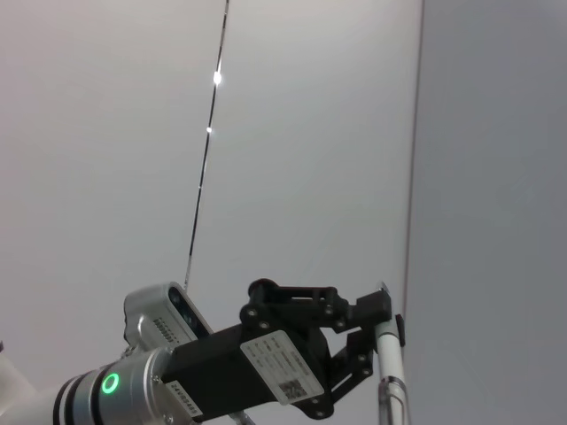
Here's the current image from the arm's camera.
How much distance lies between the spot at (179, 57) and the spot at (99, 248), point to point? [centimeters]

32.3

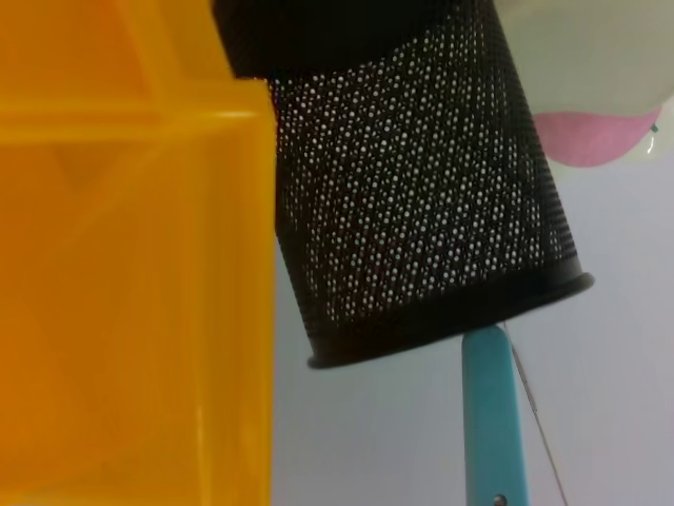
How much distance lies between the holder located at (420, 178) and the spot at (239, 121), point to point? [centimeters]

7.3

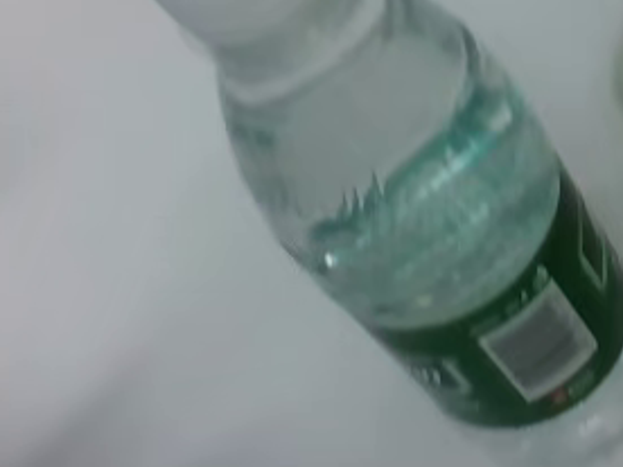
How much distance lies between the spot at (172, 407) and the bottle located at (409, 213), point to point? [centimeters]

17.3

